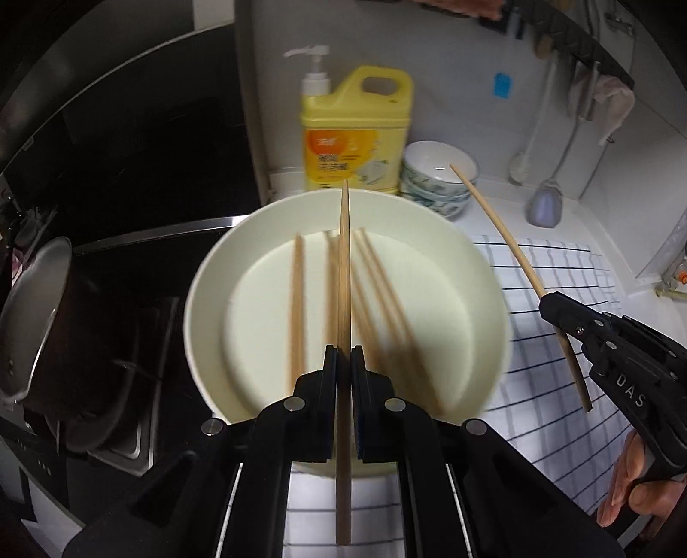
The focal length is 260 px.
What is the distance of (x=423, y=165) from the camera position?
34.4 cm

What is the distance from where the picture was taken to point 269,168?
0.401 metres

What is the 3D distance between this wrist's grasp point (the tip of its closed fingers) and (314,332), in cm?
12.5

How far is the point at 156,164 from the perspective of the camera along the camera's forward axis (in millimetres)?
272

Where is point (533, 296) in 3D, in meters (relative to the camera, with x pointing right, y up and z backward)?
(0.280, -0.013, -0.315)

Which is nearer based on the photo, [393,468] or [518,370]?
[393,468]

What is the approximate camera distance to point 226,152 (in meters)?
0.288

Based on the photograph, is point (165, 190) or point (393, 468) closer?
point (393, 468)

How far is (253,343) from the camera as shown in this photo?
0.243 m

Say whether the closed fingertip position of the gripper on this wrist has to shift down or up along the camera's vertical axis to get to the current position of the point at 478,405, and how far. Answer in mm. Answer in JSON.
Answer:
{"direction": "down", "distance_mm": 54}

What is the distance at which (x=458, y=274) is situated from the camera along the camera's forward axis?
27.9 cm

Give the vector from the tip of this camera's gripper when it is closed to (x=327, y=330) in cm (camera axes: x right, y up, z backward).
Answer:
(-1.6, -0.7, -12.4)

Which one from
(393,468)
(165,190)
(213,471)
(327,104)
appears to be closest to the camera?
(213,471)

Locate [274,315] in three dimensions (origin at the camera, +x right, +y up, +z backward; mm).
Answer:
(-71, -29, -262)

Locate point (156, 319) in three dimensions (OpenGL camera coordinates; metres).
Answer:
(-0.239, -0.041, -0.273)

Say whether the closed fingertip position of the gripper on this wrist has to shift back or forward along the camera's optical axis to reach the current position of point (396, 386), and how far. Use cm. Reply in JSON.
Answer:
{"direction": "forward", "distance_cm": 9.4}

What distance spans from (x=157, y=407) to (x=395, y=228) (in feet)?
1.163

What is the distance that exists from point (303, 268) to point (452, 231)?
0.173 m

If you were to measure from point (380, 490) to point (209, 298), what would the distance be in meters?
0.242

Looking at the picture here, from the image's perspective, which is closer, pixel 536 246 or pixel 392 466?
pixel 392 466

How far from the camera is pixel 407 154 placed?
33.8 cm

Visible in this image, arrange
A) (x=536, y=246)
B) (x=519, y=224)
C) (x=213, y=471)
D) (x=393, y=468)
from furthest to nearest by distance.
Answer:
(x=519, y=224), (x=536, y=246), (x=393, y=468), (x=213, y=471)

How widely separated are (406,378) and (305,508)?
15.6 cm

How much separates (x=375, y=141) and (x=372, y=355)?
0.827 ft

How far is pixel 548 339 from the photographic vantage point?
0.275 metres

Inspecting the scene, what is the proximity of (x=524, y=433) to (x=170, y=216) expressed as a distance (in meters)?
0.574

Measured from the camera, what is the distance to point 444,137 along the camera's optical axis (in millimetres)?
368
